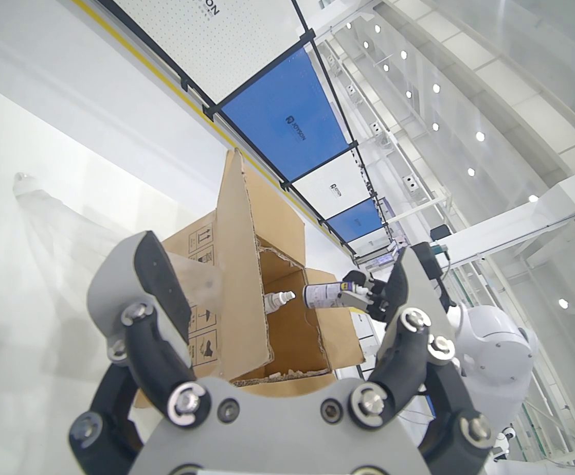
Depth of the small white bottle at (278,299) from the viewer? Round it. Say it as you would aloud.
fifty centimetres
Is the surface at (221,88) or is the surface at (346,442) the farther one from the camera?
the surface at (221,88)
Let me know the depth of the surface at (119,82). Round it. Say it as you would aloud.
one hundred forty-one centimetres
Find the distance between the surface at (538,383) and the camera. Round it. Say it as you would aloud.
five hundred six centimetres
